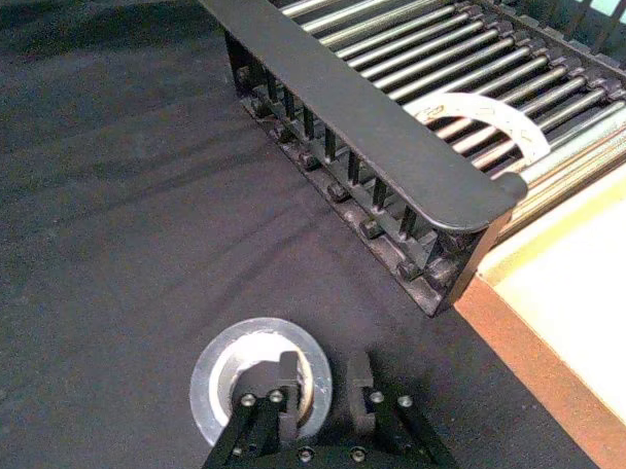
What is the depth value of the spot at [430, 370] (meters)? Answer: 0.191 meters
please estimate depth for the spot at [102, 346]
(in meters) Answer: 0.206 meters
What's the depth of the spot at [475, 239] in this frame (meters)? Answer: 0.146 meters
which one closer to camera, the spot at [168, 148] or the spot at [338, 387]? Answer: the spot at [338, 387]
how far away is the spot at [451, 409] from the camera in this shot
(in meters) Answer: 0.181 meters
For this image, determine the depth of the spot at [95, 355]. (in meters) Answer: 0.203 meters
